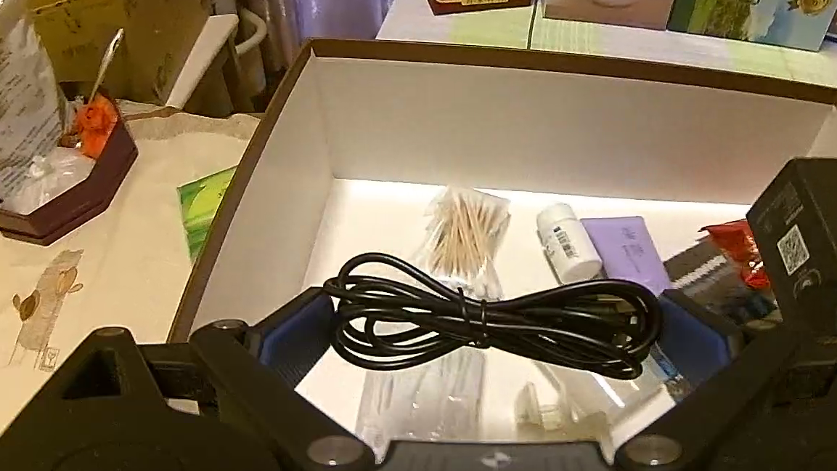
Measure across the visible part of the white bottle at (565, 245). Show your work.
Actual span ≈ 2.9 cm
Edge pixels: (545, 256), (588, 235)
Span in the image = √((588 - 545)² + (256 - 235)²) = 48 px
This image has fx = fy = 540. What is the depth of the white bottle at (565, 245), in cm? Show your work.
Depth = focal length · actual span / span in the image = 540 · 2.9 / 48 = 32.6 cm
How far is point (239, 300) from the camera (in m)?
0.22
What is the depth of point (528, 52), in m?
0.30
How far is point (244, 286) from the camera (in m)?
0.22
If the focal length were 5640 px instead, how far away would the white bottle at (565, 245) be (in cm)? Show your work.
Depth = focal length · actual span / span in the image = 5640 · 2.9 / 48 = 340.8 cm
